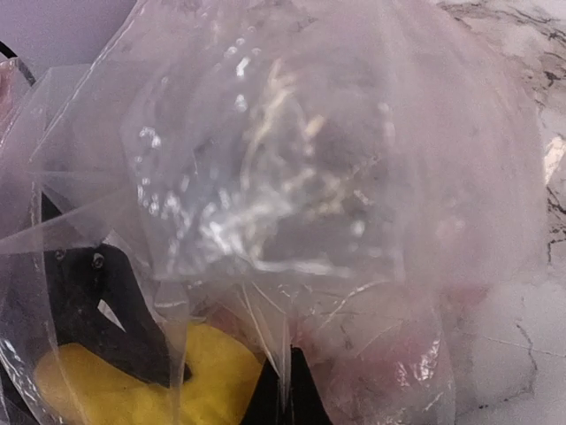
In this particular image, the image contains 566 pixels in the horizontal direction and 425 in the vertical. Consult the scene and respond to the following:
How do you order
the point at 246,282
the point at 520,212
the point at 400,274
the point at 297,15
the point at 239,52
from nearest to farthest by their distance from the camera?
the point at 520,212 < the point at 400,274 < the point at 246,282 < the point at 297,15 < the point at 239,52

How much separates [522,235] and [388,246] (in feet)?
0.146

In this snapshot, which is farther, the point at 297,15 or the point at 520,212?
the point at 297,15

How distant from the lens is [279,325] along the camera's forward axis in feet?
0.361

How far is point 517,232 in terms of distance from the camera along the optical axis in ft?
0.228

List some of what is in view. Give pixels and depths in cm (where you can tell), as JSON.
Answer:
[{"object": "bag", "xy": [309, 177], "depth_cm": 12.2}, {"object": "yellow fruit", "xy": [212, 376]}]

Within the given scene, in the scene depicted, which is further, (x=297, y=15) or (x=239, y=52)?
(x=239, y=52)

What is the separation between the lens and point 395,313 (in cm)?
8.9

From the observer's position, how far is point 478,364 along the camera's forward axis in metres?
0.069

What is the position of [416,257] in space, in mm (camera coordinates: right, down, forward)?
(45, 15, 90)

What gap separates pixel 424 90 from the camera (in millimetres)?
96

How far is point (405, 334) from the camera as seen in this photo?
3.37 inches

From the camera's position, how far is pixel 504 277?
0.070m

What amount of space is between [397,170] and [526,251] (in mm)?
51

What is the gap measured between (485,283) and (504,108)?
0.184 ft

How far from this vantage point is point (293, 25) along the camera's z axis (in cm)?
14.6

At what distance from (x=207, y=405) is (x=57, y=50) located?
2.244 ft

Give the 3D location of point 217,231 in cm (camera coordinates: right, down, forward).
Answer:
(-2.7, 1.0, 14.0)
